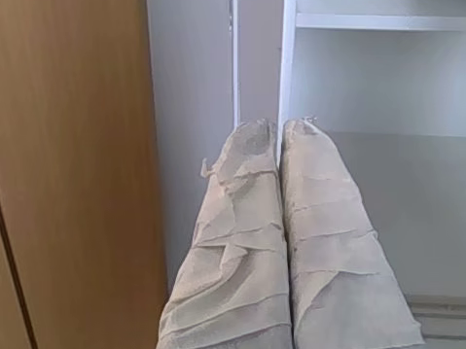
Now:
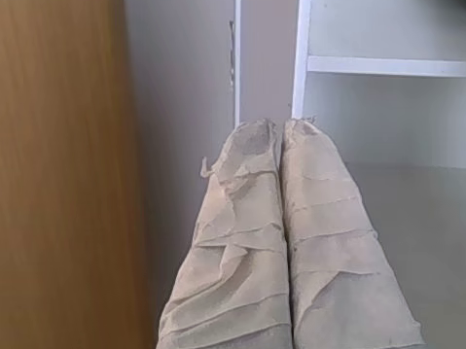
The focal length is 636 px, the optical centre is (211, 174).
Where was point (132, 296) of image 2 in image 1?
[147, 205]
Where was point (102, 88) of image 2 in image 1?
[125, 20]
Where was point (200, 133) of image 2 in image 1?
[203, 75]
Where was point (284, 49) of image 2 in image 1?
[273, 0]
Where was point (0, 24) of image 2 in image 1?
out of view
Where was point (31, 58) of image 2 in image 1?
out of view
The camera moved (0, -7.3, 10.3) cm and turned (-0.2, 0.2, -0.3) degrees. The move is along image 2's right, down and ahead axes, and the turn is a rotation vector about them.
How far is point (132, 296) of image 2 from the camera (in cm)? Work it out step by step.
In image 1: (147, 205)
Lens distortion: small
Corrected for the turn = (147, 205) rotated by (0.2, -0.2, 0.3) degrees = (145, 202)
Shift in y = 202 - 296 = -94 px
Pixels from centre = 202 - 174 = 28 px
Depth = (focal length · move down - pixels from centre · move ahead) / shift = (636 · (-7.3) - 28 · 10.3) / (-94) = (-4642.8 - 288.4) / (-94) = -4931.2 / (-94) = 52.5 cm
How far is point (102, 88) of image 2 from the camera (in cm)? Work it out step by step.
In image 1: (125, 20)
Lens distortion: small
Corrected for the turn = (125, 20) rotated by (0.2, -0.2, 0.3) degrees = (123, 17)
Shift in y = 17 - 88 = -71 px
Pixels from centre = 17 - 174 = -157 px
Depth = (focal length · move down - pixels from centre · move ahead) / shift = (636 · (-7.3) - (-157) · 10.3) / (-71) = (-4642.8 - (-1617.1)) / (-71) = -3025.7 / (-71) = 42.6 cm
